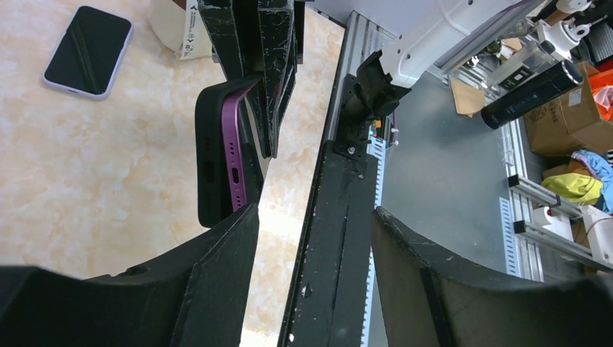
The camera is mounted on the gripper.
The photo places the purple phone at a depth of 14.4cm.
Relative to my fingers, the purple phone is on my left.
